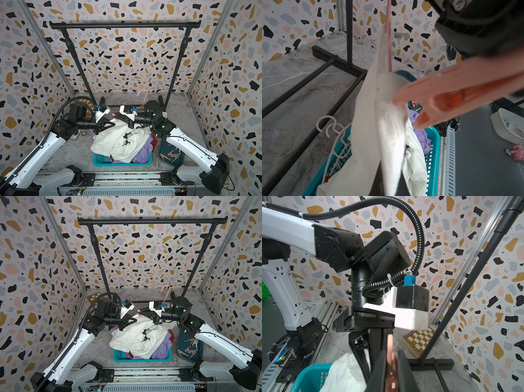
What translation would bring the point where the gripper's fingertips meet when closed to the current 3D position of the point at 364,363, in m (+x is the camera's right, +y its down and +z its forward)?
(-0.045, 0.053, 0.079)

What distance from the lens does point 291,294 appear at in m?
0.311

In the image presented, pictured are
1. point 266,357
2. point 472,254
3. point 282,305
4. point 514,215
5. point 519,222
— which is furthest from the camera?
point 472,254

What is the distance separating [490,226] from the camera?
586mm

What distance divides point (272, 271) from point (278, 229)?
0.362ft

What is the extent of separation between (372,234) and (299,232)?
404 millimetres

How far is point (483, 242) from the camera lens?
618mm

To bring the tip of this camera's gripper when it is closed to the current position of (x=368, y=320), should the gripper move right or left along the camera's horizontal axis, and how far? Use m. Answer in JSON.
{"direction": "left", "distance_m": 0.034}

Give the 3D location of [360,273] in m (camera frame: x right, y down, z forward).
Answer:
(-0.059, -0.035, 0.200)

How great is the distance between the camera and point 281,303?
0.303m

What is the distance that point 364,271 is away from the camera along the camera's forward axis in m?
0.201

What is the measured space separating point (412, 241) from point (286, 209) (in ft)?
1.663

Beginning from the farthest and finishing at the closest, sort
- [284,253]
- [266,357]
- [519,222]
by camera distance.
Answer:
[519,222]
[266,357]
[284,253]

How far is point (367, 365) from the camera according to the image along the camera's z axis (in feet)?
0.545

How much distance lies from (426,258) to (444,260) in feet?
0.376

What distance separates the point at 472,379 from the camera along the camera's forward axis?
1.872ft

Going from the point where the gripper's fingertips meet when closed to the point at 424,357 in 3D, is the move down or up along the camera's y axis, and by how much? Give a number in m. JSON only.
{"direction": "down", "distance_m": 0.208}

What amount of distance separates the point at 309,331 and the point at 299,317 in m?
0.056

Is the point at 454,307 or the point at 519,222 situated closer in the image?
the point at 454,307

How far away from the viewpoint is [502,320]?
0.497m

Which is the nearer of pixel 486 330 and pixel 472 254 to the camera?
pixel 486 330

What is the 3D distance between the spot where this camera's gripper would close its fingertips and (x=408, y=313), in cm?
4.2

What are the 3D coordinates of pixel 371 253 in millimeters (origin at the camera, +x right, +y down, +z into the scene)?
(-36, -63, 181)

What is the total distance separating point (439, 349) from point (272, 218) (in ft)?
2.630

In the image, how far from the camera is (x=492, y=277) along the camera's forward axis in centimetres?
56.2

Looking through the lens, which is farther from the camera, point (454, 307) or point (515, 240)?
point (515, 240)

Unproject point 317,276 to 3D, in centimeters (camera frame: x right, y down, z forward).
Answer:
(-42.4, -9.4, 61.4)
